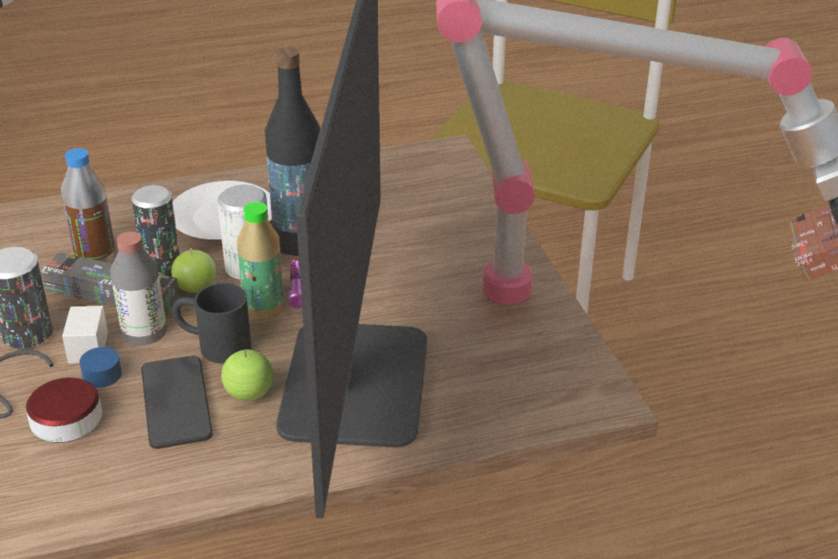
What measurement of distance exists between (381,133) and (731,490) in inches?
64.44

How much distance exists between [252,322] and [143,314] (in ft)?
0.484

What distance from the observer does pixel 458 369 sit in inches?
61.09

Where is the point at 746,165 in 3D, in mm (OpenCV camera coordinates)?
(946, -329, 3519)

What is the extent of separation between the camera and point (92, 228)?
5.513ft

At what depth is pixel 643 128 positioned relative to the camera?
9.050 ft

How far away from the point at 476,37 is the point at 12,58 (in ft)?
9.803

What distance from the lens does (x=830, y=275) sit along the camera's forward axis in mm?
3090

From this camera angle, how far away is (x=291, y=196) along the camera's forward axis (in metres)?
1.688

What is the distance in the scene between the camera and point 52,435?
56.22 inches

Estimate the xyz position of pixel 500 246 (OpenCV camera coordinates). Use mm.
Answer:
(109, -44, 1622)

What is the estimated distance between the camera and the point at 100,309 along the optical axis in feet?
5.154

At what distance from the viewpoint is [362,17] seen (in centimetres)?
137.2

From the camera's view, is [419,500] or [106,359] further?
[419,500]

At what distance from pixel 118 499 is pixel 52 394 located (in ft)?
0.565

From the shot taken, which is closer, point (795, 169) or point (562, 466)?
point (562, 466)
